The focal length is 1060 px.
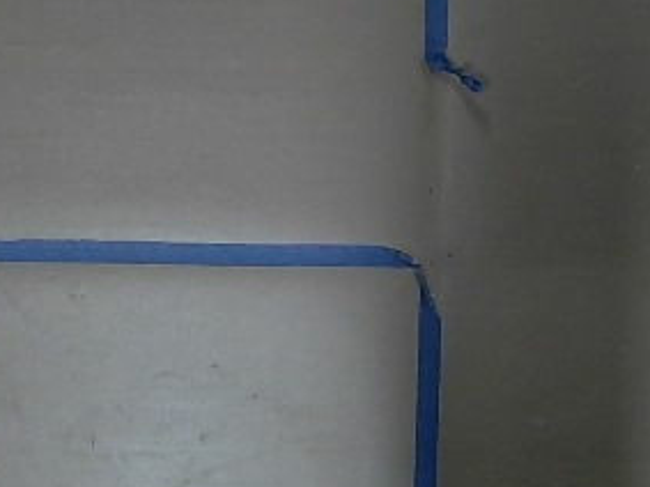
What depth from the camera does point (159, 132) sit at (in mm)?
473

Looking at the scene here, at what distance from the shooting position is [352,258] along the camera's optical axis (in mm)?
473

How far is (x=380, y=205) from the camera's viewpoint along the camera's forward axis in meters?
0.471

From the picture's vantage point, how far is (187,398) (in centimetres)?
48.2

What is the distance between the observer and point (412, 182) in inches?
18.47

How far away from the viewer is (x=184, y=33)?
46.8 cm

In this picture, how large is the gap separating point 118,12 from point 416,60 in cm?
13.1

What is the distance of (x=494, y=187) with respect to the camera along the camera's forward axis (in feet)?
1.534

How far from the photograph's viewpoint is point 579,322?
0.471 m

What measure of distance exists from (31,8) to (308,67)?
12.3cm

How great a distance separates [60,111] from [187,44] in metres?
0.063

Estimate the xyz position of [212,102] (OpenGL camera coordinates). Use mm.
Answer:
(-49, 62, -470)

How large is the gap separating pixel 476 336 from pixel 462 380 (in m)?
0.021

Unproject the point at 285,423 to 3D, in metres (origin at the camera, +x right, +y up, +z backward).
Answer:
(-0.017, -0.081, -0.481)

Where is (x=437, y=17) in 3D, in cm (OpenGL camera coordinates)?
(4.9, 9.8, -46.3)

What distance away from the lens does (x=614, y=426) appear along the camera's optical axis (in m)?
0.474

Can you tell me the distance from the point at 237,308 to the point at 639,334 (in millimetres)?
180

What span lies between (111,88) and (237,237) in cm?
8.5
